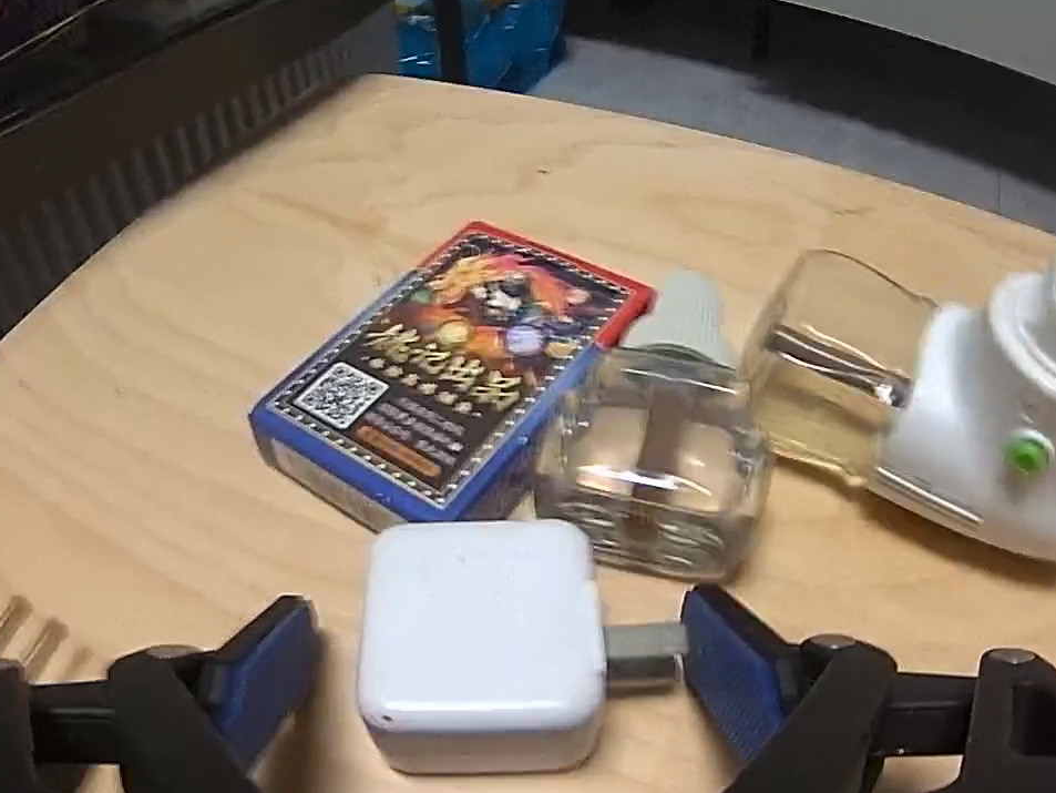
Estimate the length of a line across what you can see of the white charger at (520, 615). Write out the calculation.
Real size ≈ 4.5 cm
Edge pixels: (520, 520), (520, 774)
Size in pixels = 774 − 520 = 254 px
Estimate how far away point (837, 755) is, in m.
0.069
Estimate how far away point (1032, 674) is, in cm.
7.6
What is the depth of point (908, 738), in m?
0.083
